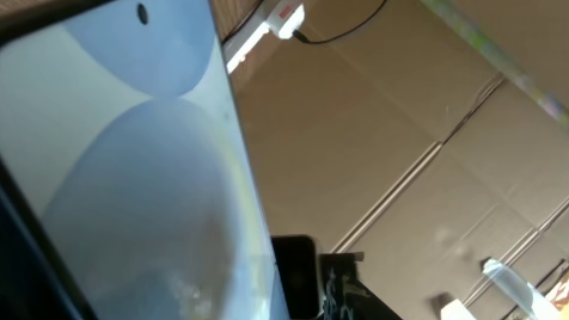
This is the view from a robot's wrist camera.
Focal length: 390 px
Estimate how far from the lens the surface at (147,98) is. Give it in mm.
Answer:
roughly 61 millimeters
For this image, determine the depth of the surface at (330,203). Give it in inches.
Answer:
roughly 37.6 inches
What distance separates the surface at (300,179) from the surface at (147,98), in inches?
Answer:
roughly 35.1 inches
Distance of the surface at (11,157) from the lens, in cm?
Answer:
roughly 3.6 centimeters
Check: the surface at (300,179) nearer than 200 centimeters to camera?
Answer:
yes
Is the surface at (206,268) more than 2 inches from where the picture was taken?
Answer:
yes
